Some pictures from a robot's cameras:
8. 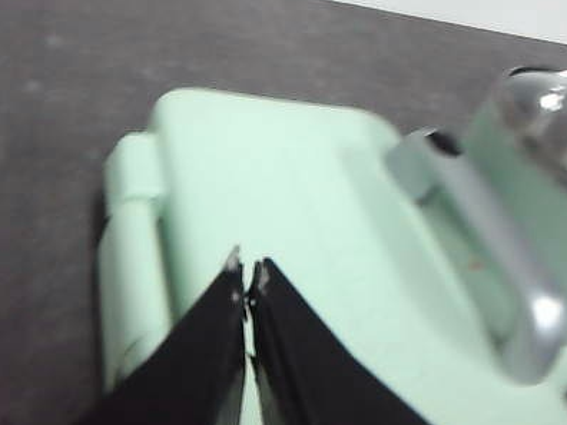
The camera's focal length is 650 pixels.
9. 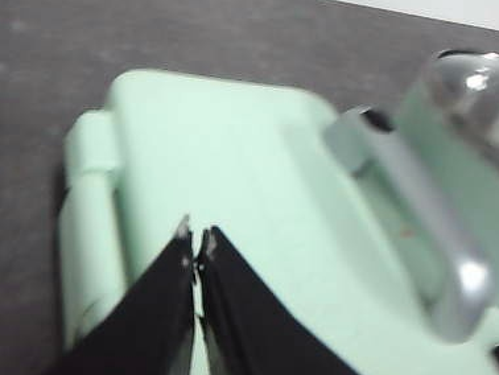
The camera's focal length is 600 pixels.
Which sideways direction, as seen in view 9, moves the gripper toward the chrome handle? Right
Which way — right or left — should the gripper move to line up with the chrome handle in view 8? Right
